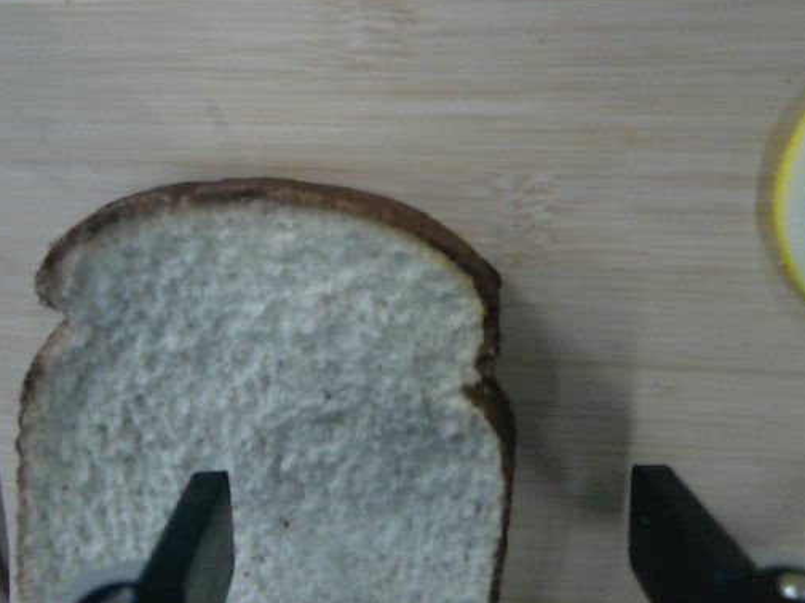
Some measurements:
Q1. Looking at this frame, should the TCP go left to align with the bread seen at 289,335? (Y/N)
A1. Y

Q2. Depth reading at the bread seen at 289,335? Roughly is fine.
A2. 6 inches

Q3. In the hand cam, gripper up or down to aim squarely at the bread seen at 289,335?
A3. Up

